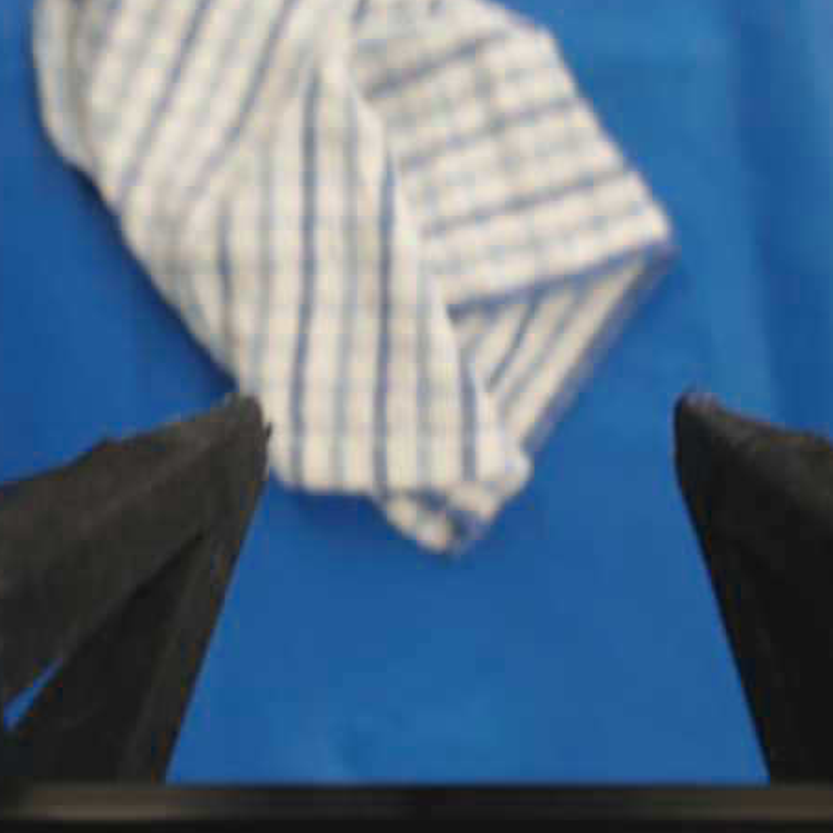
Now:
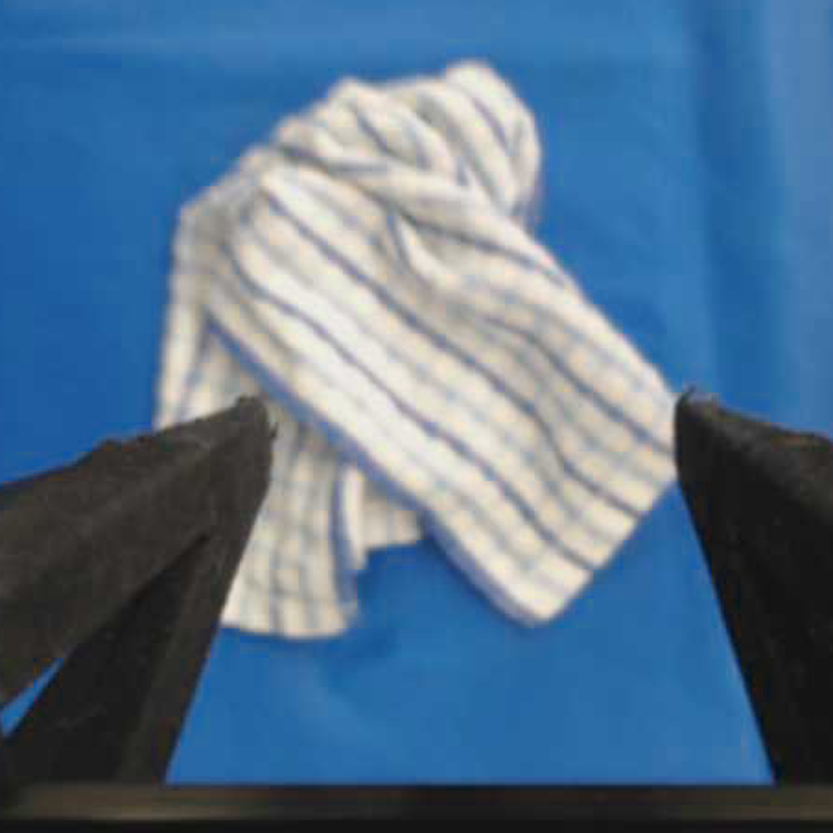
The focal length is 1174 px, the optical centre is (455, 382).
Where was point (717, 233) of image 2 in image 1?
[771, 219]
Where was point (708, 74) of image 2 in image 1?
[751, 46]
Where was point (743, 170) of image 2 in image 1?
[796, 149]
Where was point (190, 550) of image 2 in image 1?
on the gripper
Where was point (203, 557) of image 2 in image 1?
on the gripper
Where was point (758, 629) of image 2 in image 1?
on the gripper
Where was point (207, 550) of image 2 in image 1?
on the gripper
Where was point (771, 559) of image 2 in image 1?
on the gripper
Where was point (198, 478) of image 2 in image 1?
on the gripper
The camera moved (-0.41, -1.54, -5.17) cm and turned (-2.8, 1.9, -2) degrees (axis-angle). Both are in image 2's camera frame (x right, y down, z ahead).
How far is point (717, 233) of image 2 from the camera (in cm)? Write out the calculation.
Match in image 1: (771, 219)
Lens distortion: small
Corrected for the turn = (771, 219) rotated by (2.8, -1.9, 2) degrees = (738, 172)
Shift in y = 172 - 233 = -61 px
Pixels from centre = 172 - 382 = -210 px
Depth = (focal length * move down - pixels from centre * move ahead) / shift = (1174 * (-1.54) - (-210) * (-5.17)) / (-61) = (-1807.96 - 1085.7) / (-61) = -2893.66 / (-61) = 47.4 cm
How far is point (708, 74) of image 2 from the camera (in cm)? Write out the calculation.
Match in image 1: (751, 46)
Lens distortion: small
Corrected for the turn = (751, 46) rotated by (2.8, -1.9, 2) degrees = (727, -4)
Shift in y = -4 - 74 = -78 px
Pixels from centre = -4 - 382 = -386 px
Depth = (focal length * move down - pixels from centre * move ahead) / shift = (1174 * (-1.54) - (-386) * (-5.17)) / (-78) = (-1807.96 - 1995.62) / (-78) = -3803.58 / (-78) = 48.8 cm
